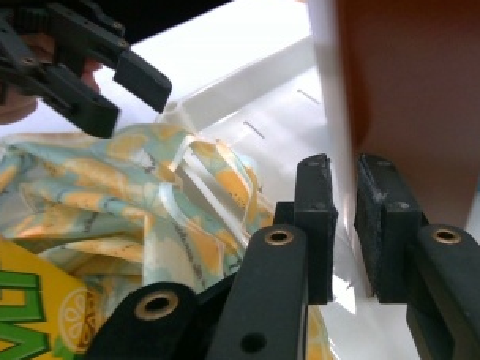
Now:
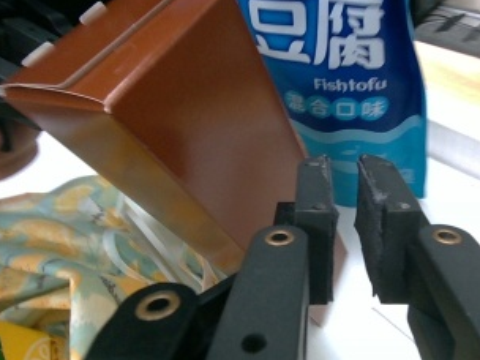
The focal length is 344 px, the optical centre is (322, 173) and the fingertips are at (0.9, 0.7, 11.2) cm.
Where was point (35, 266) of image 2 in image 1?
[95, 202]
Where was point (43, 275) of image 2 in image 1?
[97, 216]
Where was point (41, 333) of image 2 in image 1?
[79, 282]
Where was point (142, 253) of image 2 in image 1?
[203, 211]
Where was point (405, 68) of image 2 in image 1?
out of view
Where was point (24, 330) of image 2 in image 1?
[63, 275]
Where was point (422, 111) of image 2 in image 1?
out of view
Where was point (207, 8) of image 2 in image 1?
out of view
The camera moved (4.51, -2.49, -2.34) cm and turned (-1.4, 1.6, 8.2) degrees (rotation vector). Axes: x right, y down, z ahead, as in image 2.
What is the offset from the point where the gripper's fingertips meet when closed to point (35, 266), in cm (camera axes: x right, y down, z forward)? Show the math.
Same point in image 1: (95, 202)
Lens distortion: small
Without the rotation = (95, 202) rotated by (1.4, -1.6, -8.2) degrees = (88, 227)
Parallax in x = 88 - 35 = 53 px
Pixels from centre = 88 - 322 = -234 px
Depth = (focal length * move right - pixels from centre * move ahead) / parallax = (344 * 4.51 - (-234) * (-2.34)) / 53 = (1551.44 - 547.56) / 53 = 1003.88 / 53 = 18.9 cm
Right of the camera ~ -15.9 cm
Down from the camera ~ 5.2 cm
From the fingertips = (right, down, depth) - fingertips = (-15.9, 5.2, 18.9) - (0.9, 0.7, 11.2) = (-16.8, 4.5, 7.7) cm
Between the fingers? no
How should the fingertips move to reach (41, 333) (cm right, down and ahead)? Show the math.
Same point in image 1: (79, 282)
Lens distortion: small
Without the rotation = (79, 282) rotated by (1.4, -1.6, -8.2) degrees = (84, 309)
Parallax in x = 84 - 41 = 43 px
Pixels from centre = 84 - 322 = -238 px
Depth = (focal length * move right - pixels from centre * move ahead) / parallax = (344 * 4.51 - (-238) * (-2.34)) / 43 = (1551.44 - 556.92) / 43 = 994.52 / 43 = 23.1 cm
Right of the camera ~ -19.0 cm
Down from the camera ~ 10.9 cm
From the fingertips = (right, down, depth) - fingertips = (-19.0, 10.9, 23.1) - (0.9, 0.7, 11.2) = (-19.9, 10.2, 11.9) cm
Between the fingers? no
